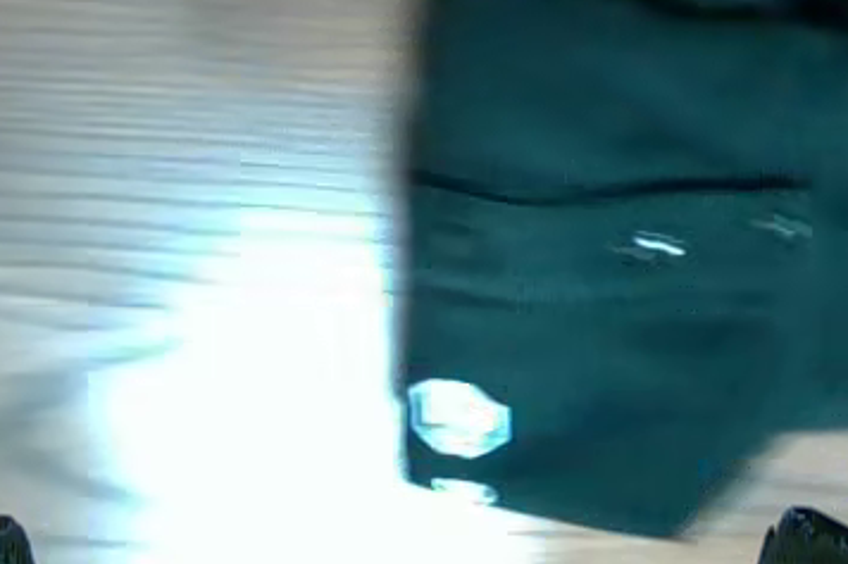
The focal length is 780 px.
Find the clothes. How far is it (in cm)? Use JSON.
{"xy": [715, 208], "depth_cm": 19.9}
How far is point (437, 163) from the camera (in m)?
0.197
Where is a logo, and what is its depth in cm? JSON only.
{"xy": [460, 417], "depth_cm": 21.8}
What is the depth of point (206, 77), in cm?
22.0
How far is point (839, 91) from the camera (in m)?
0.203
